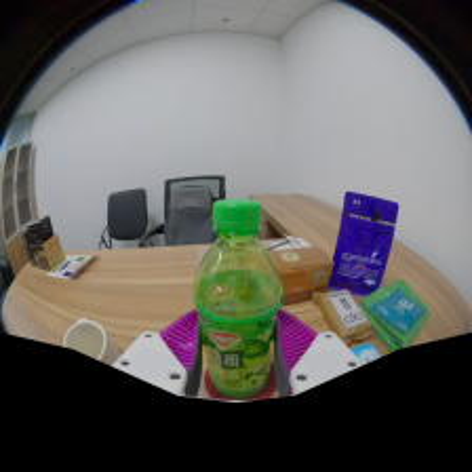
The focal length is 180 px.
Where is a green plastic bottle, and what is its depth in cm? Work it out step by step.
Position in the image: (239, 285)
Edge pixels: (194, 299), (281, 299)
Size in the image = 281 - 194 = 87 px
Actual size ~ 4.8 cm
Depth = focal length * actual size / size in the image = 180 * 4.8 / 87 = 9.9 cm
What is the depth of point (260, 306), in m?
0.091
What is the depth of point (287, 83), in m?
1.171
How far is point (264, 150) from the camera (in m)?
1.413
